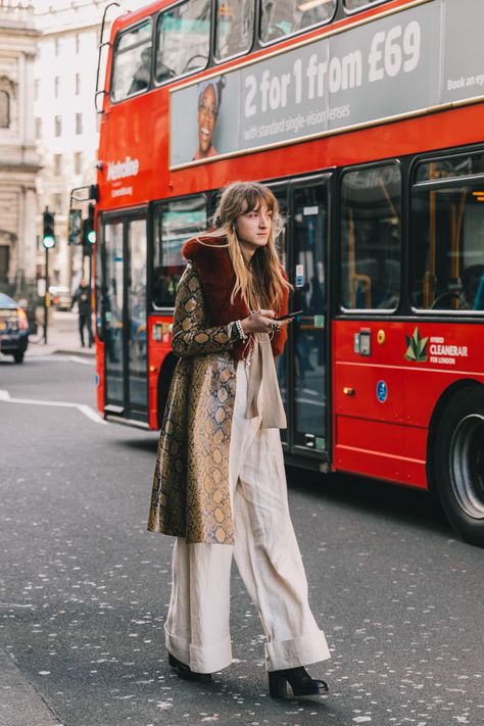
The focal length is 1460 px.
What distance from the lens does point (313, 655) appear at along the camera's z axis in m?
5.04

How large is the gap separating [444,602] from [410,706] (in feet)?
5.81

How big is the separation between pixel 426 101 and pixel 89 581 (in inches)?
137

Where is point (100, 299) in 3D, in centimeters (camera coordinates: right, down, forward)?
(-144, -65, 1489)

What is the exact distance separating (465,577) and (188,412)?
2649mm

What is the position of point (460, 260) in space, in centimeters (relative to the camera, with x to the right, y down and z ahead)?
(125, -59, 835)

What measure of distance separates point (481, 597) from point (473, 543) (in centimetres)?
153

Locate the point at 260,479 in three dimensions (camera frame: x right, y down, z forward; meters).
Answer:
(0.07, 0.41, 5.17)

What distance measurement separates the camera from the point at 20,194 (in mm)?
69250

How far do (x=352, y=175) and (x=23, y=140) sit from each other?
62585 millimetres

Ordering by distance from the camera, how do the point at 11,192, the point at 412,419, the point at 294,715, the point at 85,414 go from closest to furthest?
the point at 294,715, the point at 412,419, the point at 85,414, the point at 11,192

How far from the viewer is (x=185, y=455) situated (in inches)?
205

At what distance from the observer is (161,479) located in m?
5.25

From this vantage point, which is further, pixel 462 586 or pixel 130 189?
pixel 130 189

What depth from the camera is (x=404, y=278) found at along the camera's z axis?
8875 mm

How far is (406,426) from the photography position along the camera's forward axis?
889 cm

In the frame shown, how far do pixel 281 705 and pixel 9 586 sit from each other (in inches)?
95.8

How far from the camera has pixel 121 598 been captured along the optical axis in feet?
22.4

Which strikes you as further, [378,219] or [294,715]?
[378,219]

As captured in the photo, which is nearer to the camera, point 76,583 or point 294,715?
point 294,715

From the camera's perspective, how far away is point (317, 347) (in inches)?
393

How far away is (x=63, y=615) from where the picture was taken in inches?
255

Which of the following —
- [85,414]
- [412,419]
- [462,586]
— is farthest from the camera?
[85,414]
